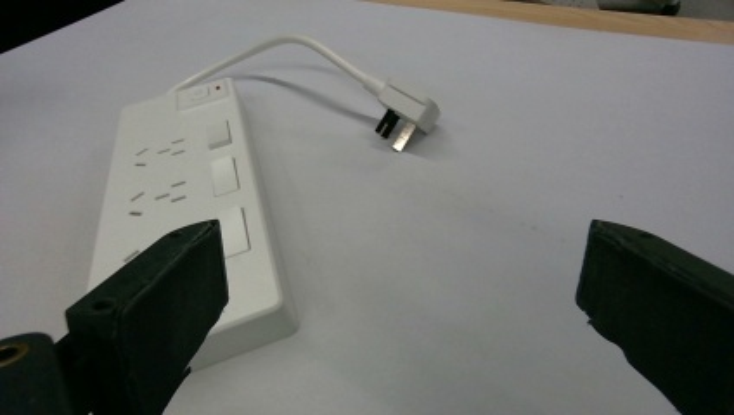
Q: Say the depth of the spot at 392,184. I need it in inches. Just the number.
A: 8.9
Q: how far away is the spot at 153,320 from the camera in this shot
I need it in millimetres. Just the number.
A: 65
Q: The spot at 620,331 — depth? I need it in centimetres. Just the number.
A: 7.9
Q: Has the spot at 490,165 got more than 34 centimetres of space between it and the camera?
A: Nope.
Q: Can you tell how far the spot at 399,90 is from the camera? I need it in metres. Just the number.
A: 0.230
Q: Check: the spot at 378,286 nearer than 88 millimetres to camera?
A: Nope.
